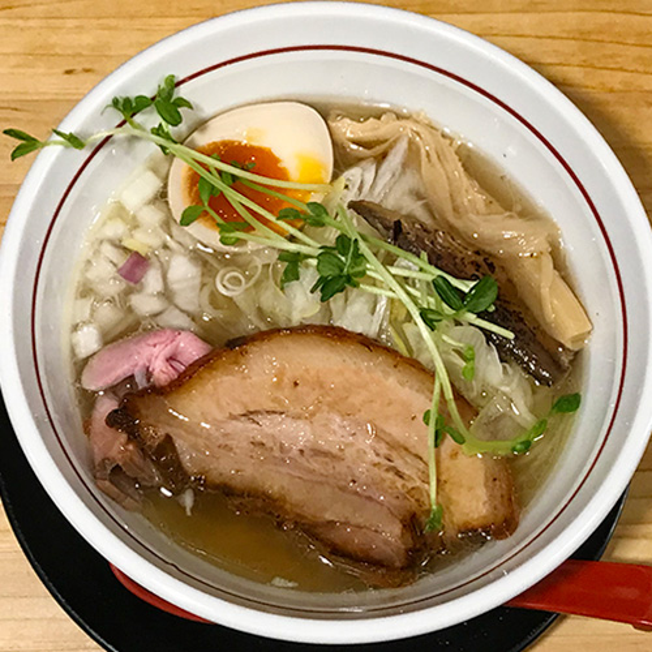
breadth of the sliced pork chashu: 6 centimeters
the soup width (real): 16 centimeters
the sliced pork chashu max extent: 12 centimeters
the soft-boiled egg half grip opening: 4 centimeters
